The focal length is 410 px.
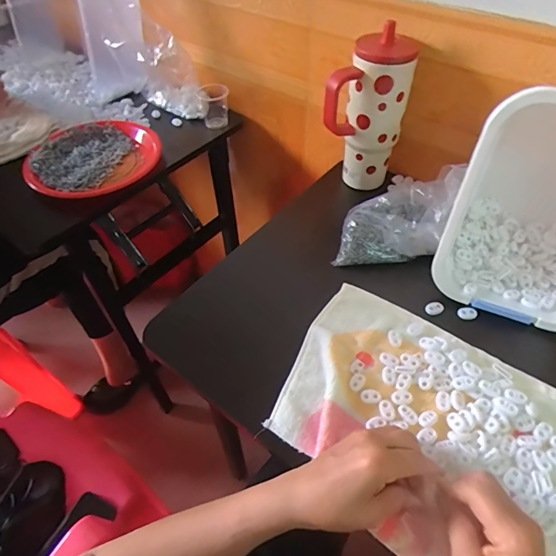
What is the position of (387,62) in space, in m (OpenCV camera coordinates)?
(0.147, -0.288, 0.543)

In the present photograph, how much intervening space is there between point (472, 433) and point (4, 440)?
0.94 metres

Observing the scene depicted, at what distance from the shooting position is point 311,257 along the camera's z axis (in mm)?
738

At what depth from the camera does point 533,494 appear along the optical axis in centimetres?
37.2

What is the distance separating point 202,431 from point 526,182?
42.78 inches

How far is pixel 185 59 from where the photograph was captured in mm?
770

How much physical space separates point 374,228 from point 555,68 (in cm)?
28.9

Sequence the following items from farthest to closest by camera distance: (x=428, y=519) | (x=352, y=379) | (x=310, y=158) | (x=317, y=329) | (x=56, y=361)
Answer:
1. (x=56, y=361)
2. (x=310, y=158)
3. (x=317, y=329)
4. (x=352, y=379)
5. (x=428, y=519)

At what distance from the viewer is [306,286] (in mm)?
761

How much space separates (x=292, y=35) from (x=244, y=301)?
468 mm

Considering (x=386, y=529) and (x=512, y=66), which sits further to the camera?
(x=512, y=66)

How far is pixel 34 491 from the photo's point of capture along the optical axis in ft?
2.57

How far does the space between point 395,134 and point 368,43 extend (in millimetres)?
134

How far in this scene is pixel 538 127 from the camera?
0.51 meters

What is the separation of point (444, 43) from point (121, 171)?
571 millimetres

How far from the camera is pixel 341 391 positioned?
0.44 m

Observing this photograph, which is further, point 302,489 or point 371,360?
point 371,360

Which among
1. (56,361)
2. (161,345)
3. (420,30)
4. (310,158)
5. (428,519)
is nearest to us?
(428,519)

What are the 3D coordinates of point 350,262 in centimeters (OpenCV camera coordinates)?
(10.2, -2.2, 57.7)

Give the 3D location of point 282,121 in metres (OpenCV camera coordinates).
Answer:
(0.009, -0.346, 0.895)

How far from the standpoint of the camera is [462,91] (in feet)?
2.11

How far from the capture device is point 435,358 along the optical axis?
0.46m

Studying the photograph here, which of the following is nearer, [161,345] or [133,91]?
[161,345]
